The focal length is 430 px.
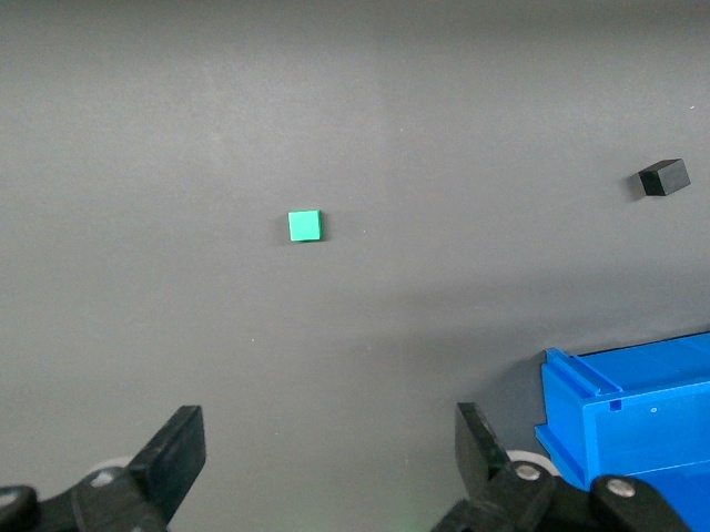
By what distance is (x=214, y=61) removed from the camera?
0.515m

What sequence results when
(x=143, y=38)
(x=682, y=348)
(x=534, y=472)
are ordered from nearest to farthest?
(x=534, y=472) → (x=143, y=38) → (x=682, y=348)

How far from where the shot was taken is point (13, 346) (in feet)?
1.898

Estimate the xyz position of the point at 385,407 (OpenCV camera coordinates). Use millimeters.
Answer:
(38, 194, 611)

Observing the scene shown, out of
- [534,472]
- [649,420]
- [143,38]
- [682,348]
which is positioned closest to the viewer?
[534,472]

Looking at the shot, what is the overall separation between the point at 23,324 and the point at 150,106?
0.339 meters

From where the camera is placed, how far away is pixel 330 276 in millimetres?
571

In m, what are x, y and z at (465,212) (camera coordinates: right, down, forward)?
(0.139, -0.076, 0.559)

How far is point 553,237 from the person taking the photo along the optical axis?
0.569m

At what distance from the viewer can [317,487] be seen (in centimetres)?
63.3

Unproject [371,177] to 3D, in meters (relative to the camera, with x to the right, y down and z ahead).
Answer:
(0.016, -0.118, 0.547)

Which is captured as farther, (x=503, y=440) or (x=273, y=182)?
(x=503, y=440)

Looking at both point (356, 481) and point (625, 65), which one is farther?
point (356, 481)

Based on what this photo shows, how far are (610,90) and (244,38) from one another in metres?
0.456

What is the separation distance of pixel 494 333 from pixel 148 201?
1.608 feet

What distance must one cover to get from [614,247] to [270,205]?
46.0cm

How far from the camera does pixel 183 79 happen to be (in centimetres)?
51.8

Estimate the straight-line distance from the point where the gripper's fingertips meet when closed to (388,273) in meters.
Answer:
0.416

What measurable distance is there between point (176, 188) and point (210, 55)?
166 mm

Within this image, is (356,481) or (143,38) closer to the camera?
(143,38)

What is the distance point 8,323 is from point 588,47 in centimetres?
82.9

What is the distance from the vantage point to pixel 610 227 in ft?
1.864

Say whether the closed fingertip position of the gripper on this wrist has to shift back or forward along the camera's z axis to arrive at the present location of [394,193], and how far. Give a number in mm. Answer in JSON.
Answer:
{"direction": "forward", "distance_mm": 388}

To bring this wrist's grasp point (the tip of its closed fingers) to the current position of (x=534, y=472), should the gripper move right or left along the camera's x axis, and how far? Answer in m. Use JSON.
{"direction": "right", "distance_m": 0.053}

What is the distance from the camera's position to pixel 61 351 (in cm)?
58.2

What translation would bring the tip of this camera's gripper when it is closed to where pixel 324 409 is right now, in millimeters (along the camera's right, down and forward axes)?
(-38, 135, 444)

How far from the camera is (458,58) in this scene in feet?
1.711
